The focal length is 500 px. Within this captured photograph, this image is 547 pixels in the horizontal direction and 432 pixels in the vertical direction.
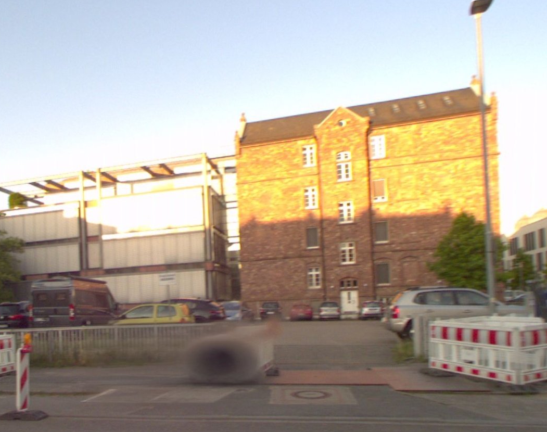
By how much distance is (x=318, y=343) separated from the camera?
16.9 meters

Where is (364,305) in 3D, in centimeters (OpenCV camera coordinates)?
(654, 686, 4098)

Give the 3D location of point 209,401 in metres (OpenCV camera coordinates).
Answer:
(-1.12, 3.22, 8.64)

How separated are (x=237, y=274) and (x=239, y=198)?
869cm

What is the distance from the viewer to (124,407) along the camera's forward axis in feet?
28.2

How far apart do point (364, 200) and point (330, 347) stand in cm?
3531

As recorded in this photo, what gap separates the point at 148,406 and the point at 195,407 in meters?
0.98

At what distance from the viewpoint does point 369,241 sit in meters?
49.6

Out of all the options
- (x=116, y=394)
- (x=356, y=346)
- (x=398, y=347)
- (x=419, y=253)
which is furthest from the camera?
(x=419, y=253)

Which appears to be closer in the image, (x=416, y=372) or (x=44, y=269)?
(x=416, y=372)

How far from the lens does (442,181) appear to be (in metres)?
50.5

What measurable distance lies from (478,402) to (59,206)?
172 ft

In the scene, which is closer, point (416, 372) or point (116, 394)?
point (116, 394)

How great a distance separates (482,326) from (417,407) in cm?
280

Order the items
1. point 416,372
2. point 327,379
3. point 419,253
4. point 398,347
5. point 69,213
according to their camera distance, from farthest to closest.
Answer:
point 69,213 > point 419,253 > point 398,347 > point 416,372 > point 327,379

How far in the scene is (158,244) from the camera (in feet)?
170

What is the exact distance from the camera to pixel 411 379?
34.8 feet

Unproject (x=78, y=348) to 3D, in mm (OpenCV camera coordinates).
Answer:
(-5707, 3761, 13724)

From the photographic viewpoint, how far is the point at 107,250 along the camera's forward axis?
5207 centimetres

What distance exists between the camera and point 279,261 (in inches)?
1994

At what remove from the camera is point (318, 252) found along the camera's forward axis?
50438 millimetres

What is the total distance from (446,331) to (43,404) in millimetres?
8264
